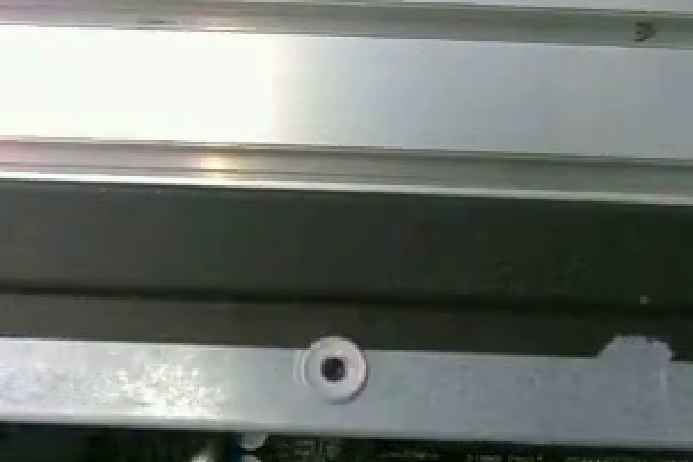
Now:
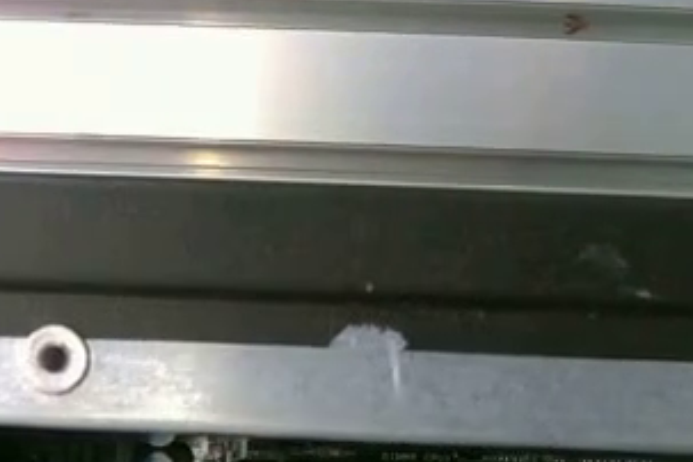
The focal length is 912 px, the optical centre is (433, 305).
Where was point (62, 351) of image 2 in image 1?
[340, 362]
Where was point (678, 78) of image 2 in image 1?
out of view
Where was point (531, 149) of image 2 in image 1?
[605, 156]
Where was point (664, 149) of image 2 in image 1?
out of view
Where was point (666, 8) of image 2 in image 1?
out of view
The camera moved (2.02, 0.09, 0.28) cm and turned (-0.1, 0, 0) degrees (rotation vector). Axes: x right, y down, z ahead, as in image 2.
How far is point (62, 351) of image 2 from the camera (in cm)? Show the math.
In image 1: (340, 362)
Lens distortion: small
Without the rotation = (340, 362) rotated by (0.1, 0, 0) degrees = (340, 360)
Disparity in x = 340 - 62 = 278 px
Pixels from centre = 340 - 433 = -93 px
Depth = (focal length * move right - pixels from centre * move ahead) / disparity = (912 * 2.02 - (-93) * 0.28) / 278 = (1842.24 - (-26.04)) / 278 = 1868.28 / 278 = 6.7 cm
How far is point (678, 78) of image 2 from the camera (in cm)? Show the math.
In image 1: out of view, so can't triangulate
Estimated depth ≈ 24.3 cm
